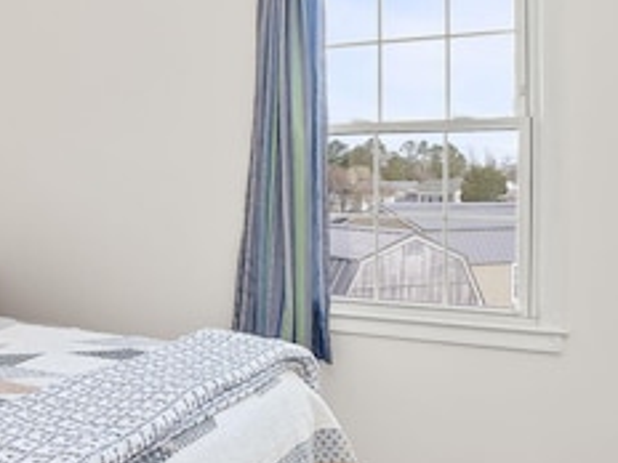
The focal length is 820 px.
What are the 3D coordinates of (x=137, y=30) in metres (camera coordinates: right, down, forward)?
(-0.75, -0.89, 3.51)

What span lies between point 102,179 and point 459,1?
1.62 meters

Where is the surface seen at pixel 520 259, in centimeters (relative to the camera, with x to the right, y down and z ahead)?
(70, 9, 316)

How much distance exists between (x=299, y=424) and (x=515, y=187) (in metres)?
1.42

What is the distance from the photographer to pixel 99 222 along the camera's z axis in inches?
142

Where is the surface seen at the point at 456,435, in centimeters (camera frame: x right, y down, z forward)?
(49, 72, 320)

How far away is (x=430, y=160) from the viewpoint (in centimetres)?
329

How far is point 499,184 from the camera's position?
3.21m

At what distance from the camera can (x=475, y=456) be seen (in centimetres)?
318

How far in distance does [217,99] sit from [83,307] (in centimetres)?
114

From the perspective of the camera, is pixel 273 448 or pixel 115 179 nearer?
pixel 273 448

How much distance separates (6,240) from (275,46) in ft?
5.35

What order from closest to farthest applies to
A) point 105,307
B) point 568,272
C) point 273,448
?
point 273,448 < point 568,272 < point 105,307

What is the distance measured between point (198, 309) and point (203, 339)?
1.25 m

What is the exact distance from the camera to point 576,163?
9.94 feet

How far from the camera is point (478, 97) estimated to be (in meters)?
3.22

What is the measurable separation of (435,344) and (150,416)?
1801 mm

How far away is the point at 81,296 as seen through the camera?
3671 millimetres

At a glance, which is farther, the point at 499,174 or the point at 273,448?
the point at 499,174

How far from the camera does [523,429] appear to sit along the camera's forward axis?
313 cm

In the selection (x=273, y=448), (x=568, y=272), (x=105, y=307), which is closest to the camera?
(x=273, y=448)

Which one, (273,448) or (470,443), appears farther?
(470,443)

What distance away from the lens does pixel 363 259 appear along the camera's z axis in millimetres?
3378
